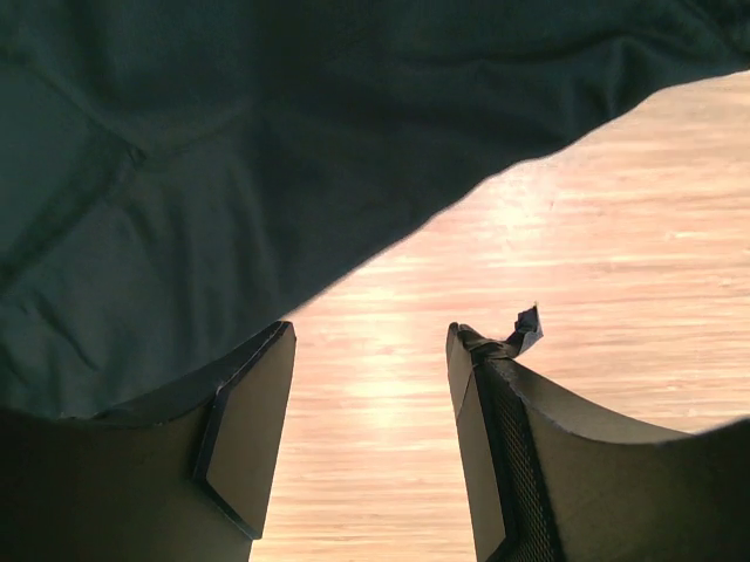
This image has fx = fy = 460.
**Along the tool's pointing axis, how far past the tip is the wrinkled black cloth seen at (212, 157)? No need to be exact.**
roughly 8 cm

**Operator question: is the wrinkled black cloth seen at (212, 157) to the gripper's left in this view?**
yes

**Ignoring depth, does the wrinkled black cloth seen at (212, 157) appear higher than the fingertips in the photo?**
yes

